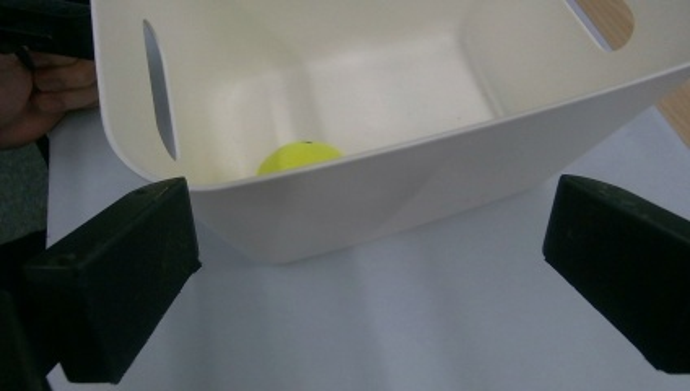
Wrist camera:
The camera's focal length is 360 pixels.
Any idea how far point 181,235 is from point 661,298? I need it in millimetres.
Somewhere around 97 millimetres.
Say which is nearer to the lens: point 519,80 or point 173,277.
Point 173,277 is in front.
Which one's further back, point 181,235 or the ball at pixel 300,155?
It's the ball at pixel 300,155.
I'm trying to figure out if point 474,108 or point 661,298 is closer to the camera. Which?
point 661,298
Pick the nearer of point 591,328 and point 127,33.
I'd say point 127,33.
